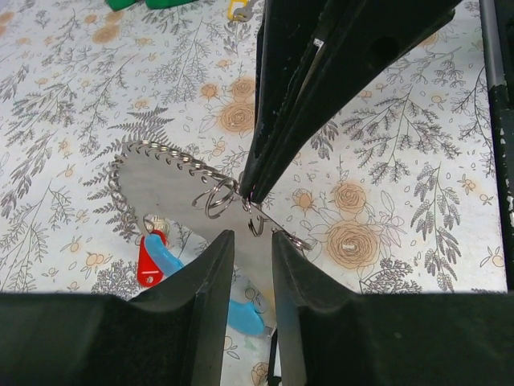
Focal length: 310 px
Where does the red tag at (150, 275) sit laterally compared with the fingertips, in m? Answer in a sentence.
Laterally, the red tag at (150, 275) lies away from the gripper tips by 0.084 meters to the left.
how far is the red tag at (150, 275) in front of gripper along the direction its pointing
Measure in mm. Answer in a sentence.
The forward offset of the red tag at (150, 275) from the gripper's fingertips along the approach axis is 31 millimeters.
